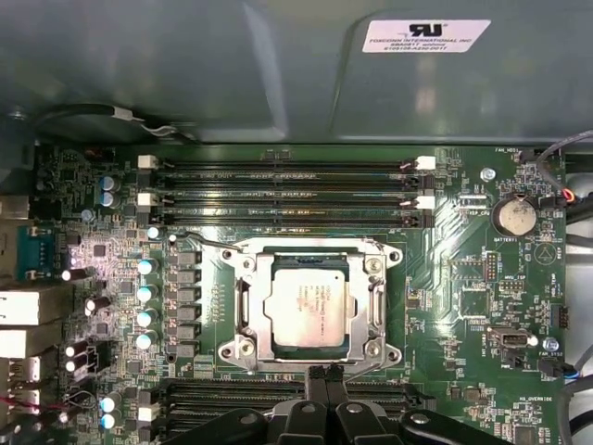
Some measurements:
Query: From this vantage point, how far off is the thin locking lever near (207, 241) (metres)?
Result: 0.208 m
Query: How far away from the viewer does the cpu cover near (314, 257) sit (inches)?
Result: 8.0 in
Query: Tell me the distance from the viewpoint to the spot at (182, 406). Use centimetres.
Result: 20.4 cm
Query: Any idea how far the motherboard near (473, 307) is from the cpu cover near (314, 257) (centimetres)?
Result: 9.3 cm
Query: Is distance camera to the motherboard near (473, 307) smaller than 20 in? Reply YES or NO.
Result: YES
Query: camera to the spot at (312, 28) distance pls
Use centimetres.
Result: 9.6 cm
